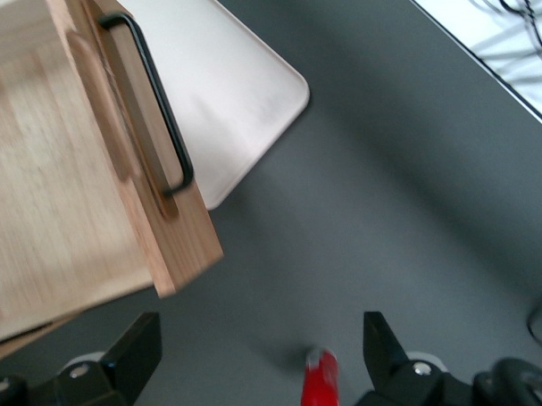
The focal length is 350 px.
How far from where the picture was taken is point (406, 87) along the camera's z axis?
0.508 m

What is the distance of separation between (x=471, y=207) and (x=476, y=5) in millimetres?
297

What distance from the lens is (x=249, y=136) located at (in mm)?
552

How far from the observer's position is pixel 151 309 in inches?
23.95

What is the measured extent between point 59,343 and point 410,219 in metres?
0.661

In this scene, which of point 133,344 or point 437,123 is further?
point 437,123

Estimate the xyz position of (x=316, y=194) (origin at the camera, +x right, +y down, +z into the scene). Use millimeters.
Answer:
(72, -14, 544)

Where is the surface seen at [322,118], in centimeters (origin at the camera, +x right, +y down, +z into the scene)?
(8.1, -13.2, 53.2)

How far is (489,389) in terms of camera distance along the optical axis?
0.282 feet

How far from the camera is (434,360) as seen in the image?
1.761ft

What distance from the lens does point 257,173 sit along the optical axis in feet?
1.824

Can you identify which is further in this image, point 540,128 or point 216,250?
point 540,128

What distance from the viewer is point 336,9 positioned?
1.685ft

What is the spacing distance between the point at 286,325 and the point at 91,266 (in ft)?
1.055

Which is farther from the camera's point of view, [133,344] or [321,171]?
[321,171]

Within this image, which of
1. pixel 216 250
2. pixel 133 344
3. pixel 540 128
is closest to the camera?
pixel 133 344

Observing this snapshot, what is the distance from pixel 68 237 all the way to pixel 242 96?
12.59 inches

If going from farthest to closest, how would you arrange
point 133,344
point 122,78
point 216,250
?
point 216,250 > point 122,78 > point 133,344

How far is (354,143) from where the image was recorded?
52.8 centimetres

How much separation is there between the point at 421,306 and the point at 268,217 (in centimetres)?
28.0

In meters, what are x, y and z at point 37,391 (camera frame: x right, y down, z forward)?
(-0.068, 0.055, 0.102)

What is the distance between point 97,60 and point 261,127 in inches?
11.81

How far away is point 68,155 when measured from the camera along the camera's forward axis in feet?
1.243
